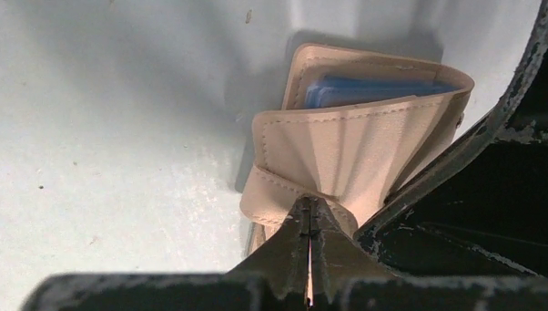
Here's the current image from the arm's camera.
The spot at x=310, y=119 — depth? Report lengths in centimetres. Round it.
13 centimetres.
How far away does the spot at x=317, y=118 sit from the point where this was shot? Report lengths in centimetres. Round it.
The depth is 13 centimetres.
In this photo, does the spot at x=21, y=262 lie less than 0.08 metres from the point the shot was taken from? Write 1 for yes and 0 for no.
0
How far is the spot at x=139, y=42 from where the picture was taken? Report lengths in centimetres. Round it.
Roughly 11 centimetres.
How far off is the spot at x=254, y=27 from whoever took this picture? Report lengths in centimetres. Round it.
About 12 centimetres.
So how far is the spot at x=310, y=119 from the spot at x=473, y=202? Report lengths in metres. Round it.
Estimated: 0.06 metres.
